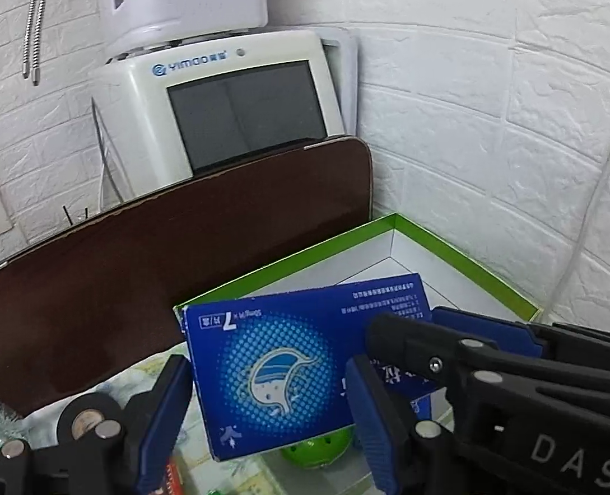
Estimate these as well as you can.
**Can you tell if the surface at (382, 190) is closer to the camera than the surface at (448, 209)? True or false?**
false

**Can you tell if the surface at (424, 390) is closer to the camera than the surface at (121, 244)? True or false?**
true

**Can you tell if the surface at (30, 185) is closer to the camera than the surface at (422, 83)? True or false?**
false

**Work out how far the surface at (453, 93) is from the camera's viewpoint.**
Its depth is about 28.2 centimeters.

**Can you measure the surface at (424, 390) to the surface at (30, 185)?**
The distance is about 78.3 centimeters.

